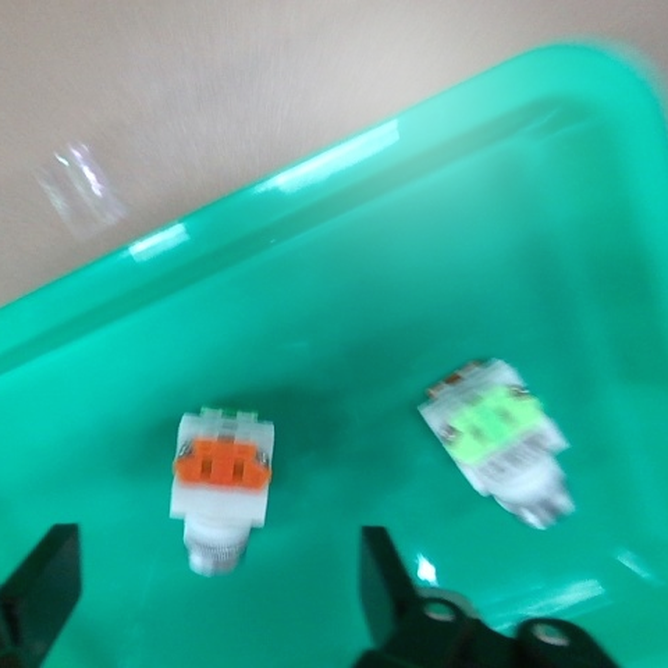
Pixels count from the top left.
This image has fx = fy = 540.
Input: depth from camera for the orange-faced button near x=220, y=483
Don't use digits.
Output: Eight inches
